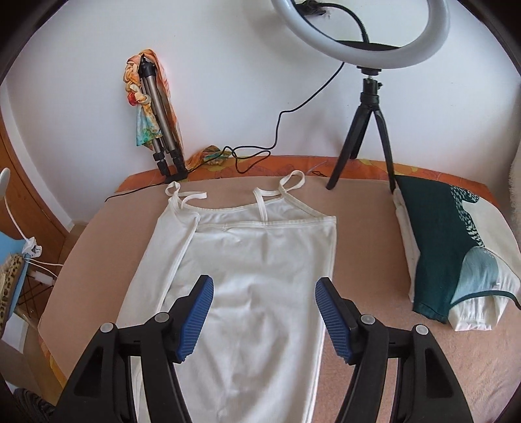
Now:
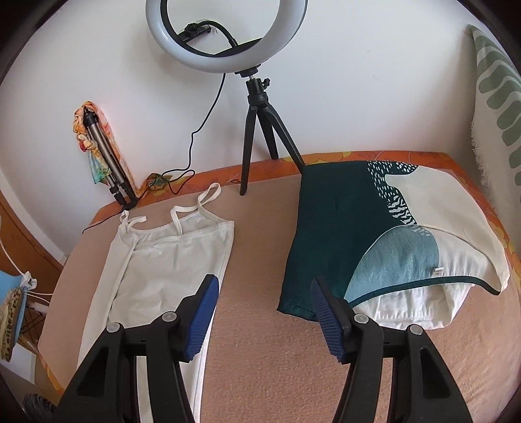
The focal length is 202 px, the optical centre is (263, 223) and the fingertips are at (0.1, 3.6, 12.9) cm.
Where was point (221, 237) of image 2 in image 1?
[324, 232]
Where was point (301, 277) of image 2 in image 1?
[429, 282]
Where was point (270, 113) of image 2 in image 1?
[379, 116]
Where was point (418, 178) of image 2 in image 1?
[481, 208]
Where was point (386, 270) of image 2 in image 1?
[473, 281]
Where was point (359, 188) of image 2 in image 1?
[447, 209]
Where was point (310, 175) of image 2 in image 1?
[409, 187]
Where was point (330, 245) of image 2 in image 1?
[442, 255]
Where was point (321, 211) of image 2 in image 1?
[430, 224]
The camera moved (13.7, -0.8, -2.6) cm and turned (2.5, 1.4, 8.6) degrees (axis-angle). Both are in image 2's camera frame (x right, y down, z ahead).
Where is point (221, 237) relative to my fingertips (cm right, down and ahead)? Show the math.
Match in image 1: (324, 232)
Lens distortion: small
Corrected for the turn = (324, 232) rotated by (-2.5, -1.4, -8.6) degrees = (320, 232)
Disparity in x = 320 - 221 = 99 px
Pixels from centre = 320 - 263 = 57 px
Depth = (focal length × move right - pixels from centre × move ahead) / disparity = (202 × 13.7 - 57 × (-2.6)) / 99 = (2767.4 - (-148.2)) / 99 = 2915.6 / 99 = 29.5 cm
Right of the camera = (x - centre x) × depth / focal length = (221 - 263) × 29.5 / 202 = -6.1 cm
Down from the camera = (y - centre y) × depth / focal length = (237 - 223) × 29.5 / 202 = 2.0 cm
Offset = (right, down, depth) - fingertips = (-6.1, 2.0, 29.5) - (0.1, 3.6, 12.9) = (-6.2, -1.6, 16.6) cm
Between the fingers? no
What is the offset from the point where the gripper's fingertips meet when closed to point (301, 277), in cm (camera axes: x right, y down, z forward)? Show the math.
Match in image 1: (429, 282)
Lens distortion: too large to triangulate
Depth ≈ 17.1 cm
Right of the camera ≈ 3.3 cm
Down from the camera ≈ 4.7 cm
Offset = (right, down, depth) - fingertips = (3.3, 4.7, 17.1) - (0.1, 3.6, 12.9) = (3.2, 1.1, 4.2) cm
Between the fingers? no
